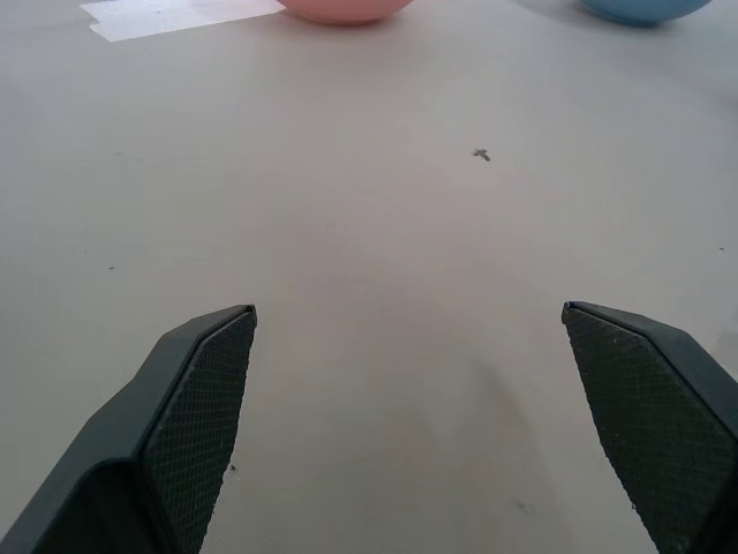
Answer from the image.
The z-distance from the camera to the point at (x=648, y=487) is 7 cm.
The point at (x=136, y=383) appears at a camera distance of 7 cm.
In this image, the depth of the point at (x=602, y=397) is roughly 9 cm.
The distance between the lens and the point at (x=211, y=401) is 8 cm.
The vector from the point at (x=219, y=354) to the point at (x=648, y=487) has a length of 7 cm.
